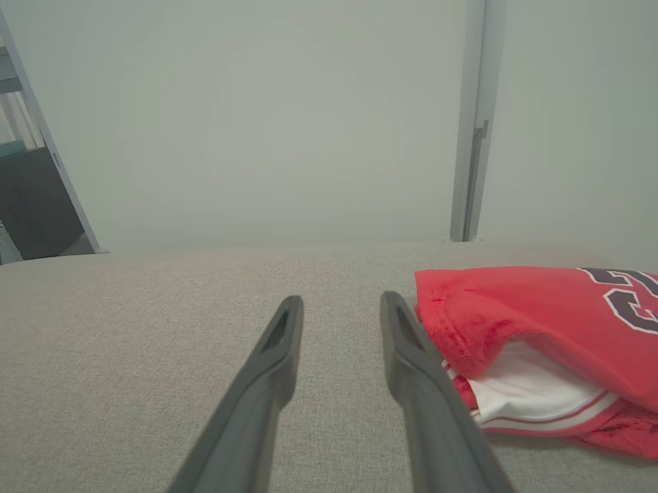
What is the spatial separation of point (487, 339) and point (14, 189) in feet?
5.333

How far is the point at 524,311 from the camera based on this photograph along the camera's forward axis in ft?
0.769

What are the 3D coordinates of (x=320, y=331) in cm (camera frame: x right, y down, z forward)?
(-0.8, 8.1, 31.4)

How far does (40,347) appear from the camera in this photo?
0.335m

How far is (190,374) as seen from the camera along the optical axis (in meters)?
0.276

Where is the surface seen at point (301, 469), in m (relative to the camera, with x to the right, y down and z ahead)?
(-0.018, 0.146, 0.209)

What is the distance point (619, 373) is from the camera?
0.643 ft

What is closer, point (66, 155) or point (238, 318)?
point (238, 318)

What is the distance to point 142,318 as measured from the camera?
35.6 centimetres

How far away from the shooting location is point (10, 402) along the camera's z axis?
0.274 m

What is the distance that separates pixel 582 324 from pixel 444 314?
0.093 meters

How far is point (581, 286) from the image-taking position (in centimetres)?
25.2

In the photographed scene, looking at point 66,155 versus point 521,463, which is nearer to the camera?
point 521,463

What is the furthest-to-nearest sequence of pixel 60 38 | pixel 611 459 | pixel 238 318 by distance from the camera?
pixel 60 38 > pixel 238 318 > pixel 611 459

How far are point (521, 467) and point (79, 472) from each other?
0.295 m

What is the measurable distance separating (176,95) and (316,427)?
750mm

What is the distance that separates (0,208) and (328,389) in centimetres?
150.0

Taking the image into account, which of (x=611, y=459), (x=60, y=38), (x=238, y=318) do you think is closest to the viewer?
(x=611, y=459)

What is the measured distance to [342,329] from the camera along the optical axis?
31.5cm

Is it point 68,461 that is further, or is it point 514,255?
point 514,255

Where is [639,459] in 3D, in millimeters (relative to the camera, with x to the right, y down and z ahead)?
(200, 136, 193)

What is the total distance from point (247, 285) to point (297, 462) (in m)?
0.219

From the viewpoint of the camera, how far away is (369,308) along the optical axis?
340 millimetres
